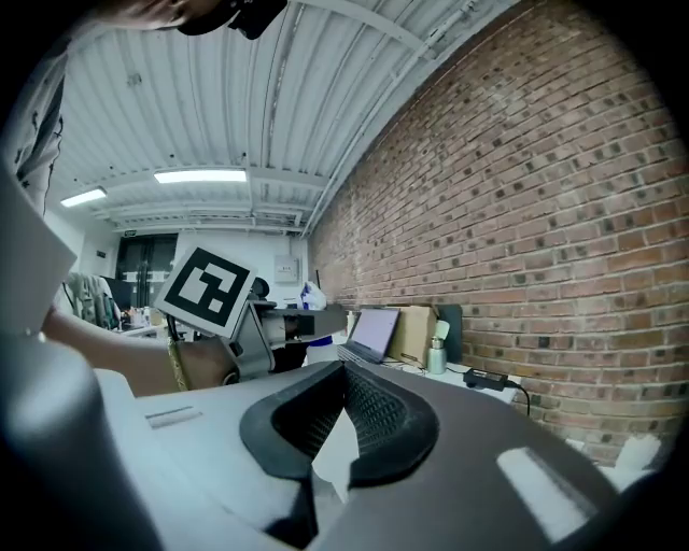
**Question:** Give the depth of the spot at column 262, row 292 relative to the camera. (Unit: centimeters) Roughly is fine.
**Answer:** The depth is 102 cm.

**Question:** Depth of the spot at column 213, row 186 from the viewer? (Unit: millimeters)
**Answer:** Roughly 1864 mm from the viewpoint.

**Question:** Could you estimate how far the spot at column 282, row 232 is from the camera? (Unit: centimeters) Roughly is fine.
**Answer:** About 328 cm from the camera.

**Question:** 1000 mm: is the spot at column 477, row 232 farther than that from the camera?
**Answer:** No

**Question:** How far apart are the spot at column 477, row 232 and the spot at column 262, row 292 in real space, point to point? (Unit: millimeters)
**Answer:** roughly 1246 mm

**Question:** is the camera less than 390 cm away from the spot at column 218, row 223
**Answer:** Yes

